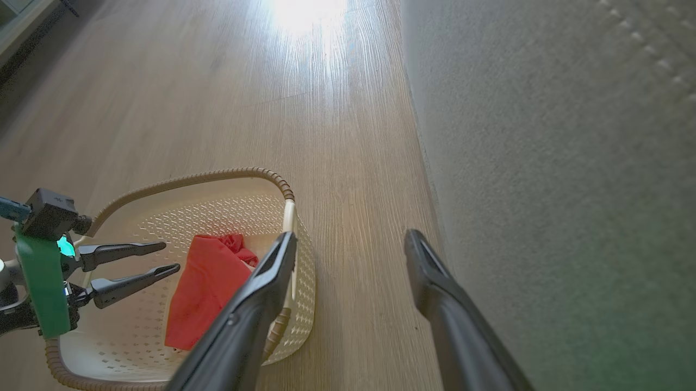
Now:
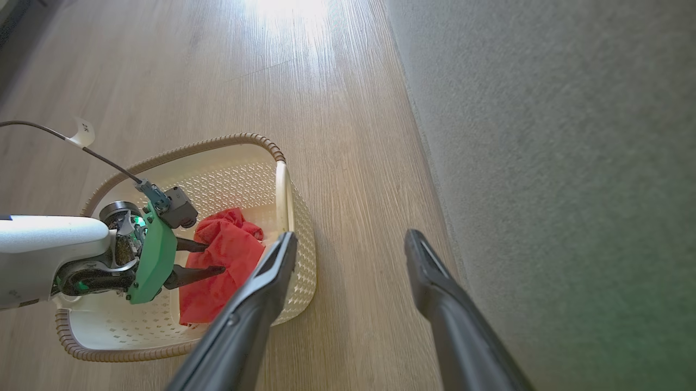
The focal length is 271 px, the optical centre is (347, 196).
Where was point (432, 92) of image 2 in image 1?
[445, 149]
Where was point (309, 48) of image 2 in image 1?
[325, 83]
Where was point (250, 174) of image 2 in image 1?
[258, 204]
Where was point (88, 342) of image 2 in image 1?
[75, 367]
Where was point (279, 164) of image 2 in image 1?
[288, 202]
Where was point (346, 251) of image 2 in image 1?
[346, 289]
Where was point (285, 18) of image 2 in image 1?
[305, 52]
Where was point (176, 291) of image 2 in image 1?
[167, 313]
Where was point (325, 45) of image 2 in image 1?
[341, 82]
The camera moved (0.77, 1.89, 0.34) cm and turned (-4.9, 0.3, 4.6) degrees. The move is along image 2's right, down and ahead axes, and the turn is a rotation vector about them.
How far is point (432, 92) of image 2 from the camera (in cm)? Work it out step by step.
Same point in image 1: (445, 149)
Lens distortion: small
With the camera's turn undone = (445, 149) rotated by (4.9, -0.3, -4.6) degrees = (440, 117)
Disparity in y = 117 - 92 = 25 px
Pixels from centre = 117 - 196 = -79 px
Depth = (focal length * move down - pixels from centre * move ahead) / disparity = (271 * 1.89 - (-79) * 0.34) / 25 = (512.19 - (-26.86)) / 25 = 539.05 / 25 = 21.6 cm
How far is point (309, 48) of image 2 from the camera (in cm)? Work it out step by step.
Same point in image 1: (325, 83)
Lens distortion: small
With the camera's turn undone = (325, 83) rotated by (4.9, -0.3, -4.6) degrees = (312, 57)
Disparity in y = 57 - 48 = 9 px, too small to triangulate
Depth by eye ~ 59.7 cm
